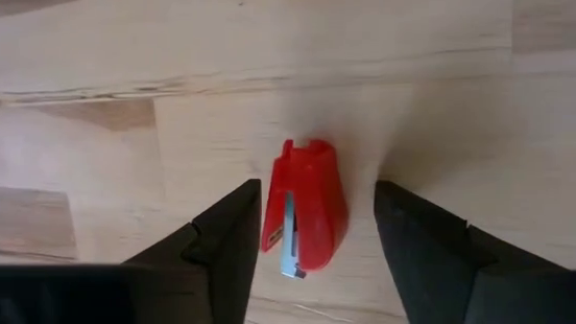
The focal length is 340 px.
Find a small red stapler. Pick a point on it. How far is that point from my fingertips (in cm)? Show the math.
Where the fingertips would meet: pixel (329, 198), depth ≈ 11.0 cm
Small red stapler: pixel (306, 213), depth ≈ 9.9 cm
Forward = object depth - fingertip depth = 9.9 - 11.0 = -1.1 cm
Right of the fingertips ≈ -0.8 cm
Down from the fingertips ≈ 0.3 cm
Distance = √(forward² + right² + down²) = √((-1.1)² + (-0.8)² + 0.3²) = 1.4 cm
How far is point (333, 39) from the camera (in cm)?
10.4
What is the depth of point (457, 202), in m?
0.098
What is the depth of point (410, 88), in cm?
9.8
